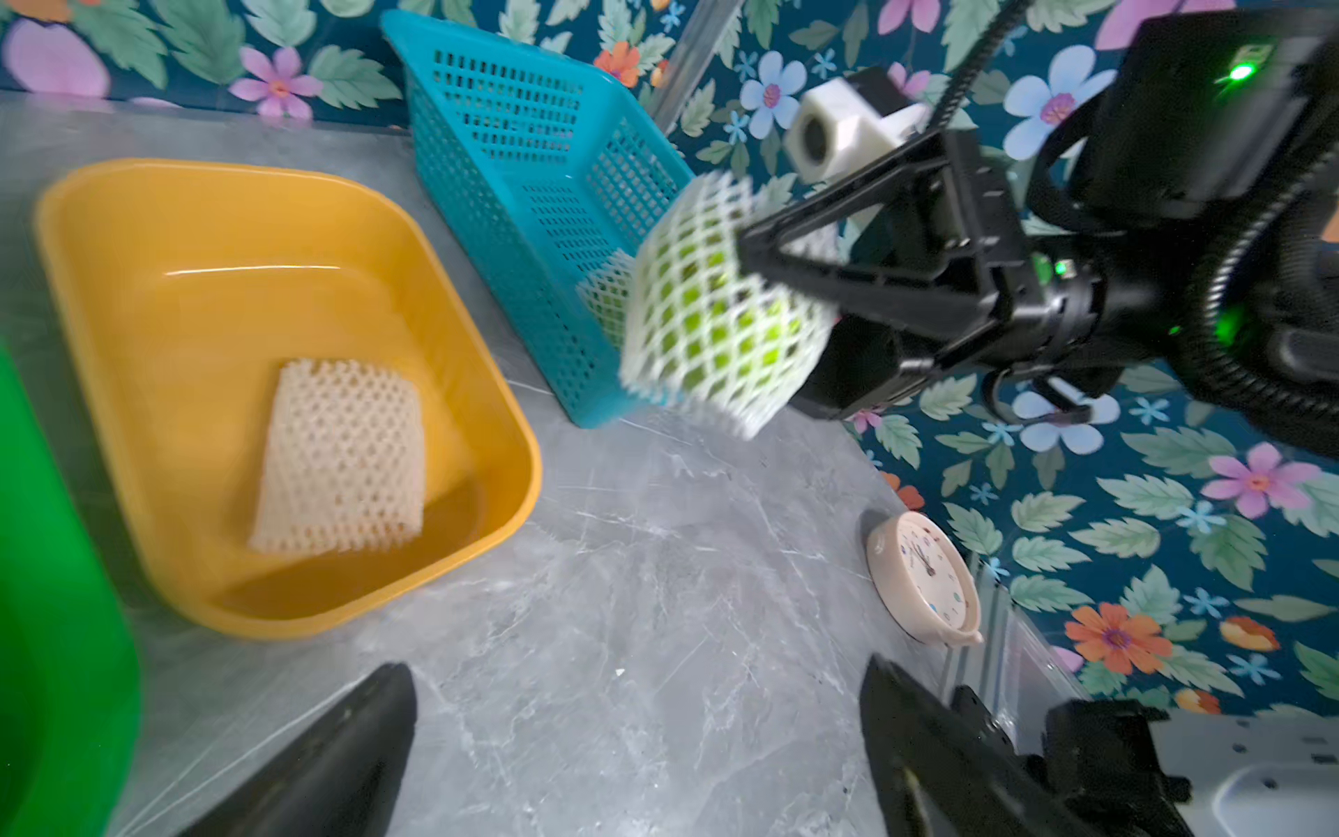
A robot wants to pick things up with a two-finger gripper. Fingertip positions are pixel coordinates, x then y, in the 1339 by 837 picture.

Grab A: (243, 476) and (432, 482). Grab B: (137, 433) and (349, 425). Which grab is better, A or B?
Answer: A

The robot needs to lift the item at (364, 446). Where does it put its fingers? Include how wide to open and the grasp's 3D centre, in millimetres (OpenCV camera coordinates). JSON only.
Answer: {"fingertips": [[245, 455], [433, 467]], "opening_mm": 90, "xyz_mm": [-169, 22, 266]}

